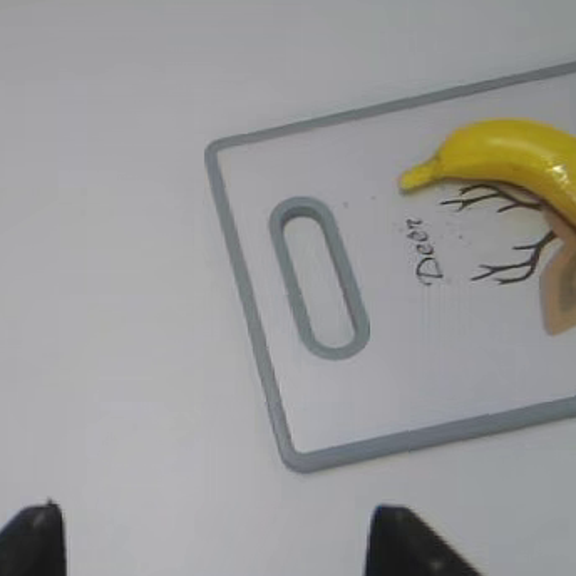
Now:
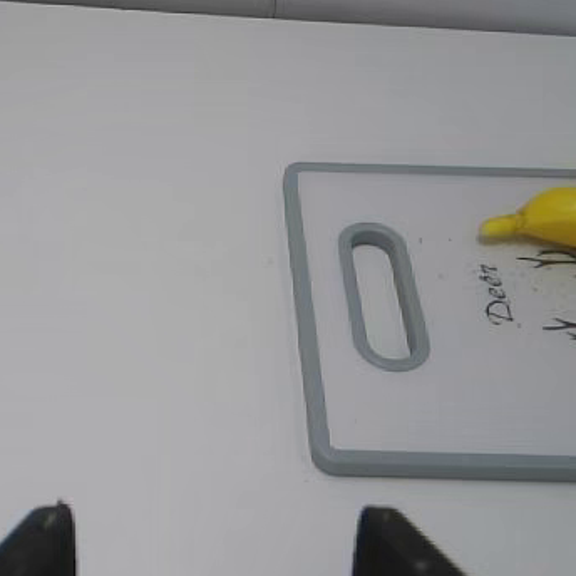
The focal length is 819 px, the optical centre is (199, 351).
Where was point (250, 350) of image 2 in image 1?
[208, 366]
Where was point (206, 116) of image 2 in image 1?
[116, 100]
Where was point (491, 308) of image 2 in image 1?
[421, 268]
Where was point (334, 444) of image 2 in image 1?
[297, 448]
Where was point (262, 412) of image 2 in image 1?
[230, 428]
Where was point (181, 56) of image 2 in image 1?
[75, 26]
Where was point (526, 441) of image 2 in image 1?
[467, 403]
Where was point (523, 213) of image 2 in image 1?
[438, 158]
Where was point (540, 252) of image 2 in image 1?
[461, 190]
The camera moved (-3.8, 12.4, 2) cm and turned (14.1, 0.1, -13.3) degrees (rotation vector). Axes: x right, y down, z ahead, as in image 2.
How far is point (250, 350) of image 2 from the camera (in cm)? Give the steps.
In image 1: (208, 366)
Lens distortion: small
Without the rotation = (208, 366) rotated by (-14.1, -0.1, 13.3) degrees = (179, 572)
Disparity in y = 572 − 350 = 222 px
Pixels from centre = 572 − 351 = 221 px
Depth = (focal length × move down − pixels from centre × move ahead) ÷ disparity = (819 × 12.4 − 221 × 2) ÷ 222 = (10155.6 − 442) ÷ 222 = 9713.6 ÷ 222 = 43.8 cm
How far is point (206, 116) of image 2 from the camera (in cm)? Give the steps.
In image 1: (116, 100)
Lens distortion: small
Without the rotation = (116, 100) rotated by (-14.1, -0.1, 13.3) degrees = (153, 295)
Disparity in y = 295 − 116 = 179 px
Pixels from centre = 295 − 351 = -56 px
Depth = (focal length × move down − pixels from centre × move ahead) ÷ disparity = (819 × 12.4 − (-56) × 2) ÷ 179 = (10155.6 − (-112)) ÷ 179 = 10267.6 ÷ 179 = 57.4 cm
